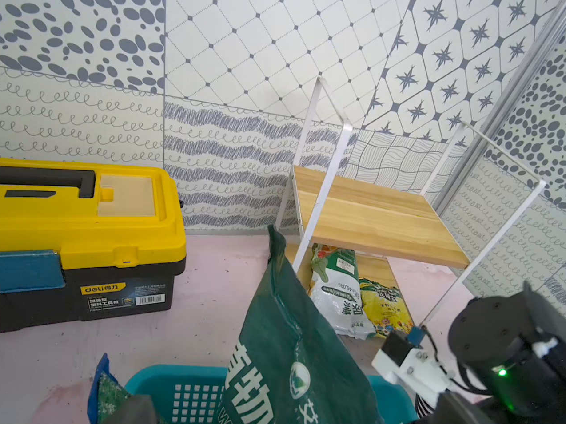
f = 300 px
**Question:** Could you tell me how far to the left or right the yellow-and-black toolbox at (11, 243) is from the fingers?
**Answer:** Left 31.6cm.

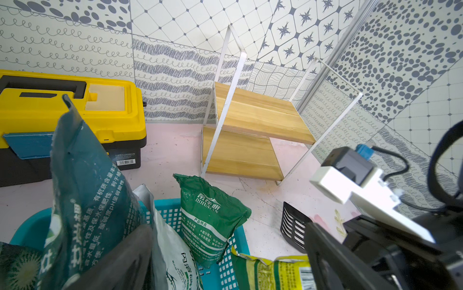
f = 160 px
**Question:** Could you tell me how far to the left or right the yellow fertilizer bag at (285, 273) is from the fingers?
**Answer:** Right 5.6cm.

